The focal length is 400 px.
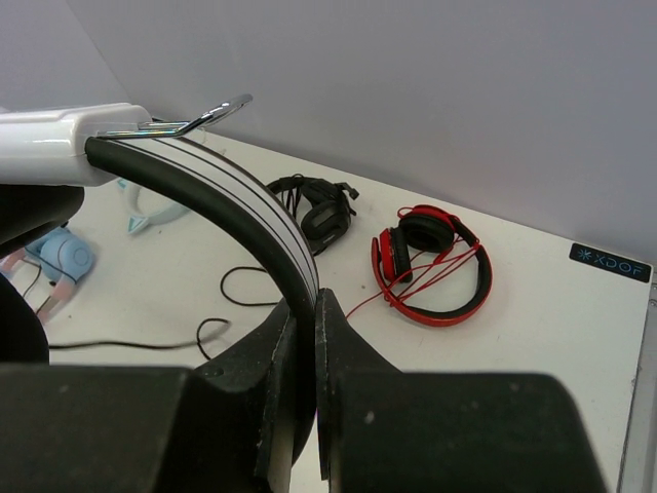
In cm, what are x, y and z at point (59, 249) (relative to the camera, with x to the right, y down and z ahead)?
(-48.0, -0.6, 70.8)

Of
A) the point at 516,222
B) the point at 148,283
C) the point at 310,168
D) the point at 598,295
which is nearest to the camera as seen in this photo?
the point at 598,295

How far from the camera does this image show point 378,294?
64.6 cm

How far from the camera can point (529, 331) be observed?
580 millimetres

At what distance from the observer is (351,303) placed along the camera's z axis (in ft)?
2.125

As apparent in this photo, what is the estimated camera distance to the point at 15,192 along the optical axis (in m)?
0.109

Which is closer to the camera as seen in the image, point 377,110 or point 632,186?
point 632,186

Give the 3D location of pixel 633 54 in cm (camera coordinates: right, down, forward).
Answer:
(31.7, -20.5, 41.4)

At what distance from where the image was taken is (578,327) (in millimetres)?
571

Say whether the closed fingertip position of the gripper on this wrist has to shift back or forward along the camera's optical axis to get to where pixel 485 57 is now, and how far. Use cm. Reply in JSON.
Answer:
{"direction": "forward", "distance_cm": 34.2}

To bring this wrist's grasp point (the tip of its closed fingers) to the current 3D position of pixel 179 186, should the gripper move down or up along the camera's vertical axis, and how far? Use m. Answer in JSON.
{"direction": "up", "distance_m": 0.032}

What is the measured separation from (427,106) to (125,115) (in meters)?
0.560

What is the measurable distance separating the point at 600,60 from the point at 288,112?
495 millimetres

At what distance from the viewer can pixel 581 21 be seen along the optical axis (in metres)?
0.413

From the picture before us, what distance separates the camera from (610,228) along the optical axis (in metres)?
0.600

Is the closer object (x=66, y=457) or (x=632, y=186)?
(x=66, y=457)

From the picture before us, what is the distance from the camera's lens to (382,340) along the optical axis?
23.84 inches

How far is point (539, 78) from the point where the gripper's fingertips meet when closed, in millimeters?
477

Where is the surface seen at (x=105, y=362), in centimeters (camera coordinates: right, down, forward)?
(-36.9, 18.1, 65.7)

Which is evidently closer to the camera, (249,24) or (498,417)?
(498,417)

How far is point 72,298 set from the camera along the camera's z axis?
0.739 m

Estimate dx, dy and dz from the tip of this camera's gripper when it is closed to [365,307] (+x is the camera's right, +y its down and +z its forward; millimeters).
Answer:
(65, 71, 490)

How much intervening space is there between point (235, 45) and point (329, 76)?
183 mm

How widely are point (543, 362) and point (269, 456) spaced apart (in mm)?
589

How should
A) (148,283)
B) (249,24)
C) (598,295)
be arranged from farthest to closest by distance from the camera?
(148,283) → (249,24) → (598,295)

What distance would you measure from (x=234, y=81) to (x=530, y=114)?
52.5 cm

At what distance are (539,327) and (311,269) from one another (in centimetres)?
56.4
